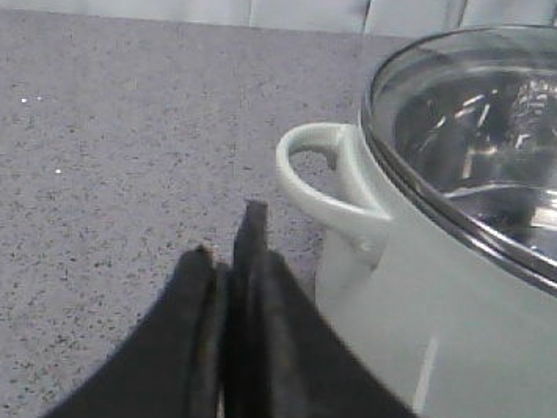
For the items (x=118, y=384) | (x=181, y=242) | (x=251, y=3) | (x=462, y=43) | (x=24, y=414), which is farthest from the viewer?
(x=251, y=3)

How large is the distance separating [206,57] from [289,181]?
1.332 ft

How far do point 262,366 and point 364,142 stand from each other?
23.4cm

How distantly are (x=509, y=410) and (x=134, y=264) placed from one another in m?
0.232

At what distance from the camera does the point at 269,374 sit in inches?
3.34

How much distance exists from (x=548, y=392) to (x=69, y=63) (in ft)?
1.630

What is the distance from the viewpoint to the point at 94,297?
415 millimetres

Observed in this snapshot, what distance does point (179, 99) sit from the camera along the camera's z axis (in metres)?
0.612

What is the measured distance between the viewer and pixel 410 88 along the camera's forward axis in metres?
0.387

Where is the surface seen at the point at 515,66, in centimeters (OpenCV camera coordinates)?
(12.9, -7.8, 42.3)

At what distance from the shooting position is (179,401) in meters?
0.074

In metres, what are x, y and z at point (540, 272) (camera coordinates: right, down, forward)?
(0.082, 0.019, 0.252)

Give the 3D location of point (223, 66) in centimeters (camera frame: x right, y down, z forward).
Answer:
(-4.8, -12.5, 67.0)

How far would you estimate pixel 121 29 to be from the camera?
71.5 centimetres

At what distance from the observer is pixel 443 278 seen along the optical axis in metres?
0.277

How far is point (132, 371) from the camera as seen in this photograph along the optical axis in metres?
0.080

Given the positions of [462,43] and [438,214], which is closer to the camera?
[438,214]

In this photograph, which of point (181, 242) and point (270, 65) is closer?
point (181, 242)

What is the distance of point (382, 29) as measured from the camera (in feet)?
2.521

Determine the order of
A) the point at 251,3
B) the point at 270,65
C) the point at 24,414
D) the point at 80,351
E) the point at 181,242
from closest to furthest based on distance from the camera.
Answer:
the point at 24,414, the point at 80,351, the point at 181,242, the point at 270,65, the point at 251,3

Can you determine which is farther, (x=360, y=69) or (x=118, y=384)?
(x=360, y=69)

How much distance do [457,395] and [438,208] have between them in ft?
0.223

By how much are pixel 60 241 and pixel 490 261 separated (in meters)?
0.272
